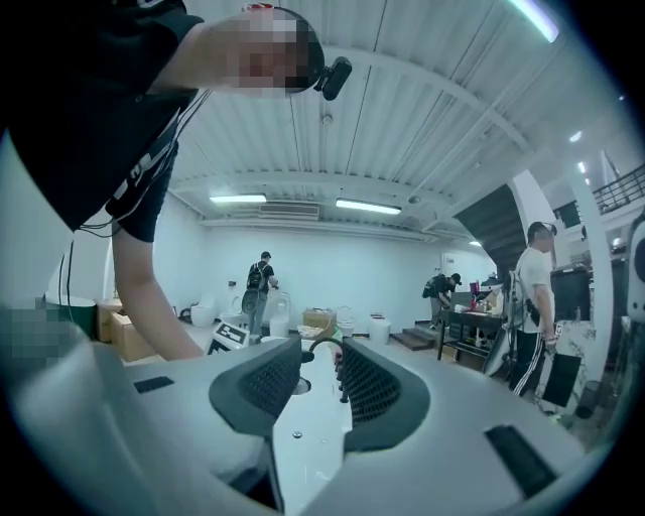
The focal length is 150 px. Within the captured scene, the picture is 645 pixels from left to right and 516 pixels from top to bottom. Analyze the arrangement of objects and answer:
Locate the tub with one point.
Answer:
(302, 443)

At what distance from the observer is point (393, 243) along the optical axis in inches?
141.14

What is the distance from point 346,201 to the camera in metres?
2.655

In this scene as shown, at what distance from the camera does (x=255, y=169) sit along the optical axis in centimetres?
212.7

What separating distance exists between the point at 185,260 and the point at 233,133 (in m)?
2.925

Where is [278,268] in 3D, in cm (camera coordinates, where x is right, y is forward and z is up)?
(-99.8, 330.2, -23.3)

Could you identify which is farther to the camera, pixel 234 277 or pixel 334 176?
pixel 234 277

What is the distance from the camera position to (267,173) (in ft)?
7.161

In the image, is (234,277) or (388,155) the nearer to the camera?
(388,155)

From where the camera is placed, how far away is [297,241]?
3.458 metres

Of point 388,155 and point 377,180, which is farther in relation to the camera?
point 377,180

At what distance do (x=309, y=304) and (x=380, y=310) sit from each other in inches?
63.23

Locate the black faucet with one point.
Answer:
[326, 340]

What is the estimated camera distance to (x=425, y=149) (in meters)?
1.573

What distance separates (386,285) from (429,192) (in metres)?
2.178

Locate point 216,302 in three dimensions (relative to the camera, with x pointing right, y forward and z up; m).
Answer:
(-2.501, 3.040, -1.044)

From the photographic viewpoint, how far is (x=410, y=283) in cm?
340.8

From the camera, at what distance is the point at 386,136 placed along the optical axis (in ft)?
4.971

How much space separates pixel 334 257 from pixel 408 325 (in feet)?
7.953
